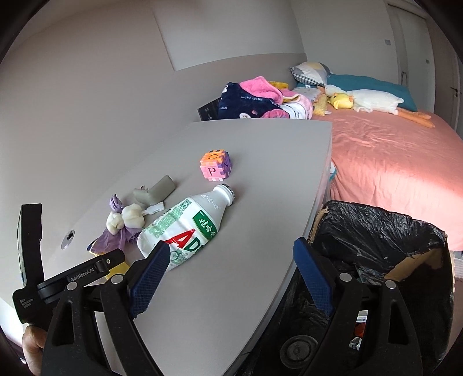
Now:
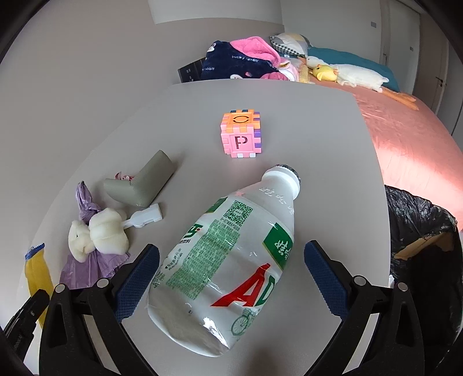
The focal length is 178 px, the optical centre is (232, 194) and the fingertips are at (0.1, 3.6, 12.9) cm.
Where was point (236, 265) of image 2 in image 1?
[178, 226]
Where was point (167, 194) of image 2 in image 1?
[168, 199]
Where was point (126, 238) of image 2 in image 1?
[143, 219]
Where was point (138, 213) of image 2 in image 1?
[151, 207]
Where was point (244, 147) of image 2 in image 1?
[214, 174]
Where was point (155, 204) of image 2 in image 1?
[161, 203]
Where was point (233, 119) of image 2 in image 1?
[209, 156]
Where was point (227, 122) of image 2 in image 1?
[204, 158]
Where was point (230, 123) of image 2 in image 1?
[205, 159]
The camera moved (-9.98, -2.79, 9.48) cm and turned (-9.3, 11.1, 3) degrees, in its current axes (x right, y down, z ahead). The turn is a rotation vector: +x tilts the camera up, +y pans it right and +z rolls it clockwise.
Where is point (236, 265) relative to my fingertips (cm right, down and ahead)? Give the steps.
In image 1: (178, 226)
Lens distortion: small
Without the rotation = (178, 226) rotated by (9.3, -11.1, -3) degrees = (140, 202)
Shift in x = 140 - 236 = -96 px
Pixels from centre = 140 - 232 = -92 px
Depth = (focal length · move right - pixels from centre · move ahead) / shift = (178 · (-9.98) - (-92) · 9.48) / (-96) = (-1776.44 - (-872.16)) / (-96) = -904.28 / (-96) = 9.4 cm
Right of the camera ≈ 0.3 cm
Down from the camera ≈ 4.0 cm
Offset = (right, down, depth) - fingertips = (0.3, 4.0, 9.4) - (0.1, 3.6, 12.9) = (0.2, 0.4, -3.5) cm
If I closed now, would that point be between the fingertips? maybe
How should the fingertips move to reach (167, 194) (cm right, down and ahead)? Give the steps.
In image 1: (168, 199)
Lens distortion: small
Without the rotation = (168, 199) rotated by (9.3, -11.1, -3) degrees = (124, 174)
Shift in x = 124 - 167 = -43 px
Pixels from centre = 124 - 232 = -108 px
Depth = (focal length · move right - pixels from centre · move ahead) / shift = (178 · (-9.98) - (-108) · 9.48) / (-43) = (-1776.44 - (-1023.84)) / (-43) = -752.6 / (-43) = 17.5 cm
Right of the camera ≈ -6.7 cm
Down from the camera ≈ 0.0 cm
Offset = (right, down, depth) - fingertips = (-6.7, 0.0, 17.5) - (0.1, 3.6, 12.9) = (-6.8, -3.6, 4.6) cm
If I closed now, would that point be between the fingertips? no
